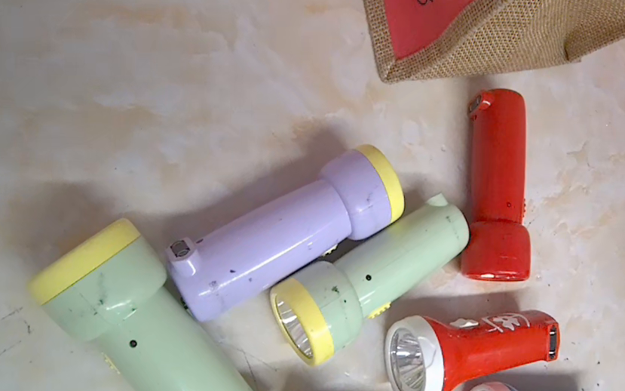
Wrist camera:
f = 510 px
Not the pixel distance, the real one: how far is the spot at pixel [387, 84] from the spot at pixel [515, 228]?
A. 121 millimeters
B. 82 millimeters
A
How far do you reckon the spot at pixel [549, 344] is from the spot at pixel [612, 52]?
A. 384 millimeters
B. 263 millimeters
B
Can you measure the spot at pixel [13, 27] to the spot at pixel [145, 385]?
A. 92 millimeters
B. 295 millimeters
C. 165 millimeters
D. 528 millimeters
C
